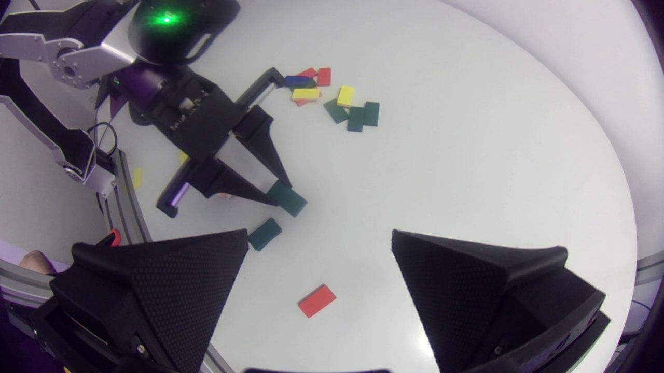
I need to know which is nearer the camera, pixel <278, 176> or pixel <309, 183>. pixel <278, 176>
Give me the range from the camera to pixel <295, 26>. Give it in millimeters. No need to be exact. 472
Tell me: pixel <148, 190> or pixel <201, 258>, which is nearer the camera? pixel <201, 258>
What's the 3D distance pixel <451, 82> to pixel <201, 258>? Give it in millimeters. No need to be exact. 430
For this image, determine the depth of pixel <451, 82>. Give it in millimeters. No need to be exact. 349
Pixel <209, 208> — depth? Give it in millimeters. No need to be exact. 319
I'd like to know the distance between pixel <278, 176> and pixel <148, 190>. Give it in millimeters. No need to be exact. 304
